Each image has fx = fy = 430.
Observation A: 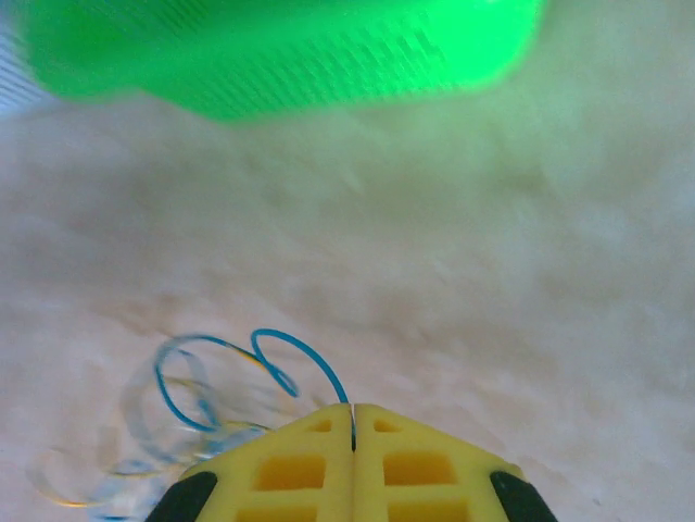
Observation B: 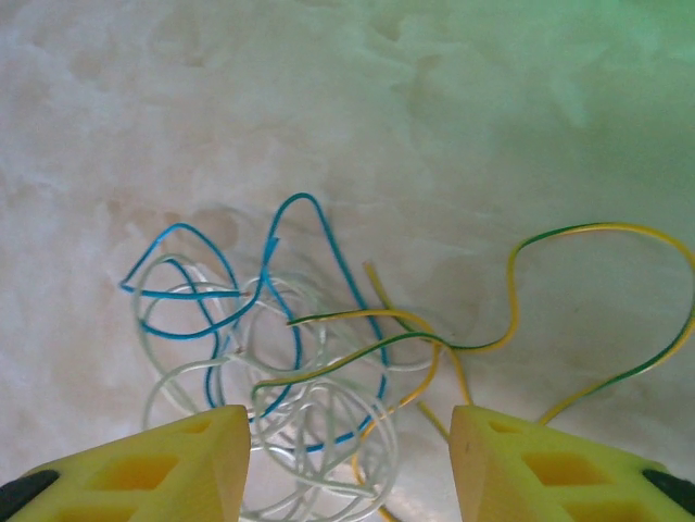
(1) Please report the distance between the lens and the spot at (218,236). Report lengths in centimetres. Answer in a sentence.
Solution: It's about 17.5 centimeters away.
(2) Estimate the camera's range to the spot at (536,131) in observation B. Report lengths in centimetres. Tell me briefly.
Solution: Depth: 13.3 centimeters.
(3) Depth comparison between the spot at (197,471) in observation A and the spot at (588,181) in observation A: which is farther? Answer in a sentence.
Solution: The farther one is the spot at (588,181) in observation A.
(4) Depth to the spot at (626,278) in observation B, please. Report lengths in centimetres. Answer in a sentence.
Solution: It's roughly 12.2 centimeters from the lens.
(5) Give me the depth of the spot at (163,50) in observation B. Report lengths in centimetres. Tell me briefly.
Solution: 19.1 centimeters, roughly.
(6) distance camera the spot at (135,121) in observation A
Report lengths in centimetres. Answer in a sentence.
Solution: The camera is 30.6 centimeters from the spot at (135,121) in observation A.
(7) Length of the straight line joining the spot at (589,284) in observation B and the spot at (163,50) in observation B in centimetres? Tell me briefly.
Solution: Around 19.7 centimeters, point to point.
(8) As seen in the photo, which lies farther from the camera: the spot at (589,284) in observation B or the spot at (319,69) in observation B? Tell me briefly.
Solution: Looks like the spot at (319,69) in observation B.
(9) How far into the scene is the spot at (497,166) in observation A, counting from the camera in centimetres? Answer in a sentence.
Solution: That's 19.4 centimeters.
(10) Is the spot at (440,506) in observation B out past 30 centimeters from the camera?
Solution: nope
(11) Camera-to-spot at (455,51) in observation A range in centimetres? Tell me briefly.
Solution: 16.3 centimeters from the camera.
